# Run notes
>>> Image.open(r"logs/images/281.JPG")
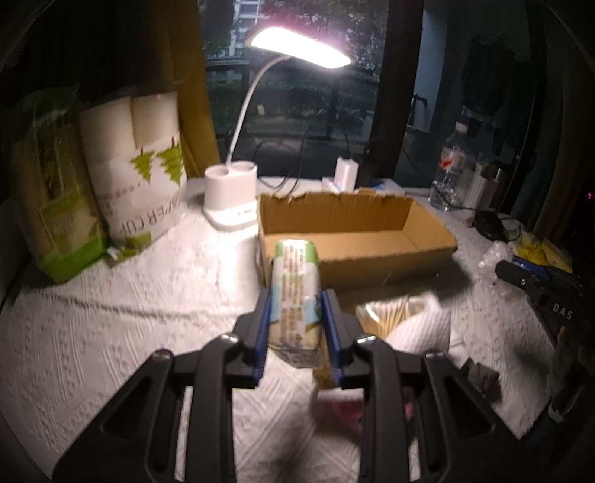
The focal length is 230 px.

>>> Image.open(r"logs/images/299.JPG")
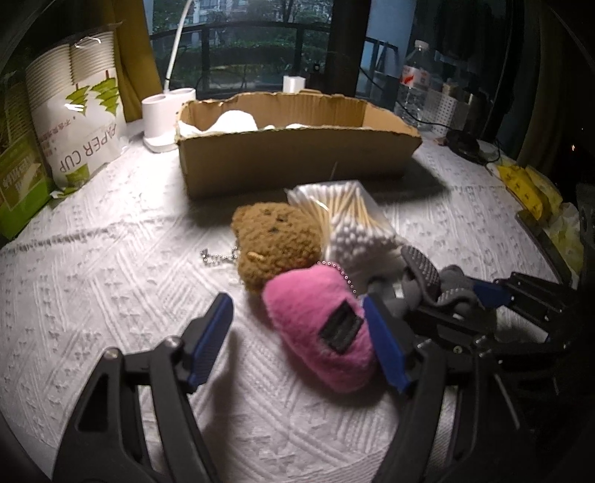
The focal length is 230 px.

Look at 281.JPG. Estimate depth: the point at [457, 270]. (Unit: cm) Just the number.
31.1
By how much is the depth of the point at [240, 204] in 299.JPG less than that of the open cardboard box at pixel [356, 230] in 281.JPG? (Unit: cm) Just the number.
15.9
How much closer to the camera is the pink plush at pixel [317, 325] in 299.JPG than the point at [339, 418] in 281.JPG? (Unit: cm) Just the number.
4.7
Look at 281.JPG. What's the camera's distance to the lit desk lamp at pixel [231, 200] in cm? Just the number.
35.3
